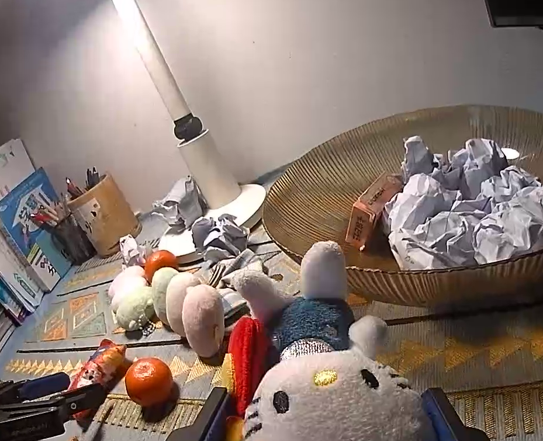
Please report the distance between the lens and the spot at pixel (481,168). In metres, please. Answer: 0.262 m
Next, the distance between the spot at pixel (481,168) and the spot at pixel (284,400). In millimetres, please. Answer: 261 mm
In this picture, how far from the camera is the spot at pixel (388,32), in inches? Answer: 15.1 in
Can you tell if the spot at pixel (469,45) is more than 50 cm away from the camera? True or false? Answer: false
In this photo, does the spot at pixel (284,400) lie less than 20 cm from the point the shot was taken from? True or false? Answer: true
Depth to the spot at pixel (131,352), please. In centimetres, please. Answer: 32.1 cm
